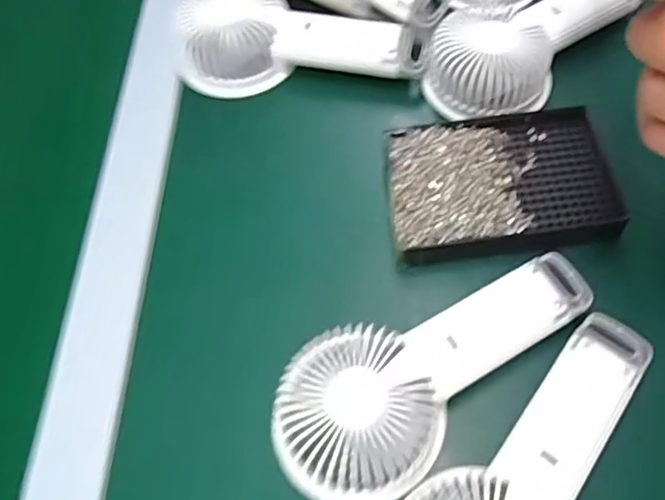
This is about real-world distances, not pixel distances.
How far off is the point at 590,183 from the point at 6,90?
56.45 inches

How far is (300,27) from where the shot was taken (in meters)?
0.423

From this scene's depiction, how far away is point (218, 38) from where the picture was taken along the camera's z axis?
1.383ft

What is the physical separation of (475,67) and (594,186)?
10.9 cm

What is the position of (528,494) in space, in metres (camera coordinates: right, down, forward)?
(0.090, 0.112, 0.269)

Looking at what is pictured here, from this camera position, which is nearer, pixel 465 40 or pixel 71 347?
pixel 465 40

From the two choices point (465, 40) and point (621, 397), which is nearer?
point (621, 397)

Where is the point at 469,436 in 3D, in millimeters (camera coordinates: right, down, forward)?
(75, 99, 318)

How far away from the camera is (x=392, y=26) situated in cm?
42.0

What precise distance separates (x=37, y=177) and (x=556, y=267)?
1455 millimetres

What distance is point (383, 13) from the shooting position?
0.435 metres

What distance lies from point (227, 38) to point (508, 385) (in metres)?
0.292

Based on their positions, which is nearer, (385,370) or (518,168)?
(385,370)

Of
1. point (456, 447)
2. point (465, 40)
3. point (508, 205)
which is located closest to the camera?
point (456, 447)

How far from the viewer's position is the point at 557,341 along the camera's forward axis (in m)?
0.325

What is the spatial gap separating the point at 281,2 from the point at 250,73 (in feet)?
0.184

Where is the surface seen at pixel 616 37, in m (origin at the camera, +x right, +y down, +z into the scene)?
(0.209, -0.156, 0.421)

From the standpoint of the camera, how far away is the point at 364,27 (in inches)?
16.81

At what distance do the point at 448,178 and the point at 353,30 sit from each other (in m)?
0.138

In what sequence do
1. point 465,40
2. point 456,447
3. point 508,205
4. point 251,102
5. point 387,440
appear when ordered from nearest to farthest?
point 387,440 < point 456,447 < point 508,205 < point 465,40 < point 251,102

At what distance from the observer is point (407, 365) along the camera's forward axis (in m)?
0.302

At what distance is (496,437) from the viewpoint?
31.6 centimetres

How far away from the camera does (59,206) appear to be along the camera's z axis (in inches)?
62.32
